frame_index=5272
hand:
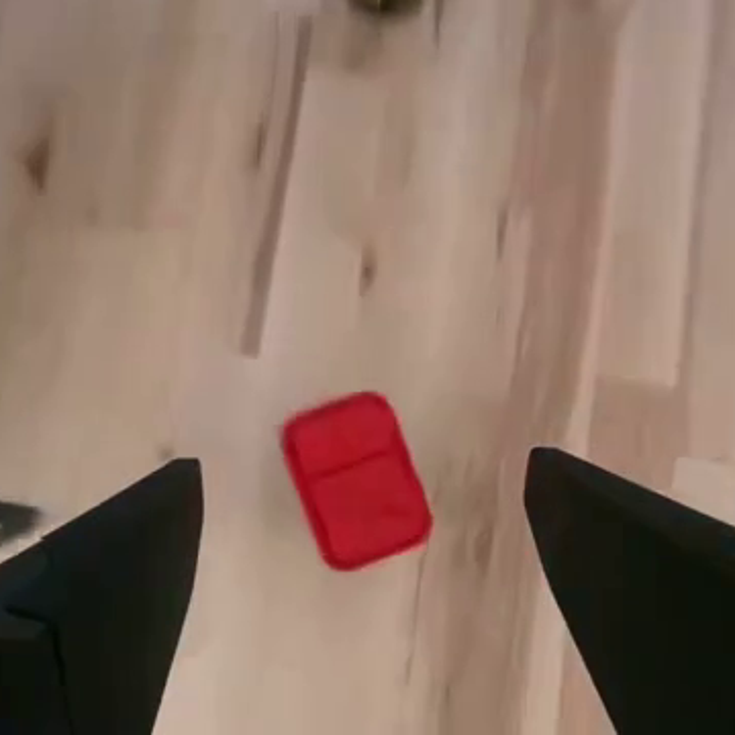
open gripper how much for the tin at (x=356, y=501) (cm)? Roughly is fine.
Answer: 5 centimeters
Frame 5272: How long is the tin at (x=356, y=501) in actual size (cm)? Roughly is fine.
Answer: 7 centimeters
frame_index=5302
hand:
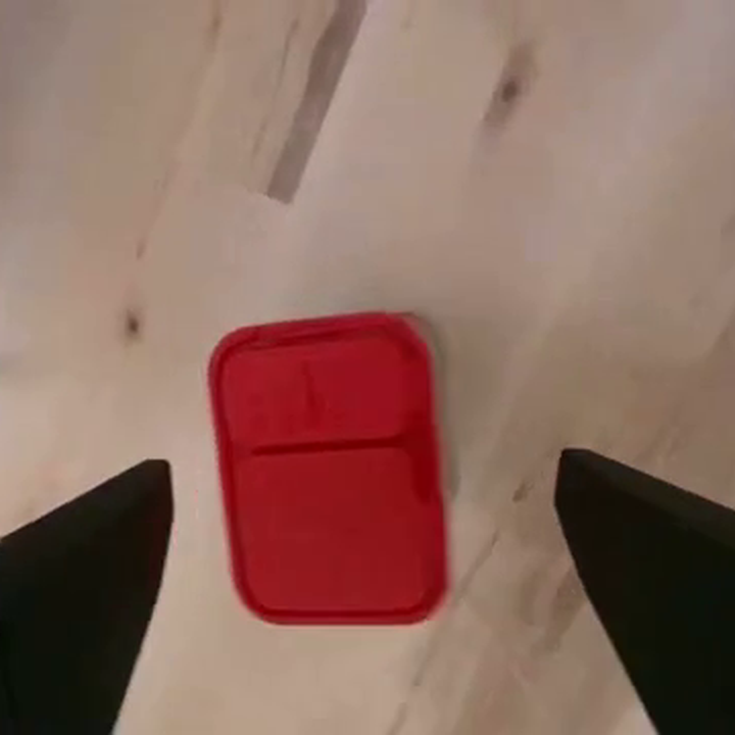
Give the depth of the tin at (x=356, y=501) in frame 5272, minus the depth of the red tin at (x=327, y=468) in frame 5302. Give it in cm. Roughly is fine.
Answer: 13 centimeters
